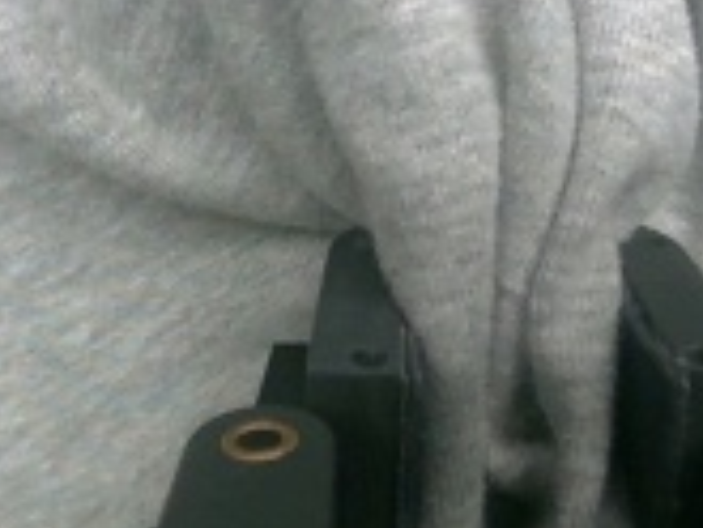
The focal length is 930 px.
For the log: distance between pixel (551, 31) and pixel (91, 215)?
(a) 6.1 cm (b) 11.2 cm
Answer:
(a) 6.1 cm
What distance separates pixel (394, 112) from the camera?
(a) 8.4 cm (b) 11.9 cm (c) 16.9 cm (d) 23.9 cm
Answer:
(a) 8.4 cm
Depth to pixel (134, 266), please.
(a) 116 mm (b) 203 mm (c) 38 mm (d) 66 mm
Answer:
(a) 116 mm
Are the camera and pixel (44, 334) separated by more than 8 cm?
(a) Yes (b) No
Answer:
(a) Yes
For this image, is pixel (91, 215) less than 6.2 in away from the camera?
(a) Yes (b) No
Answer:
(a) Yes
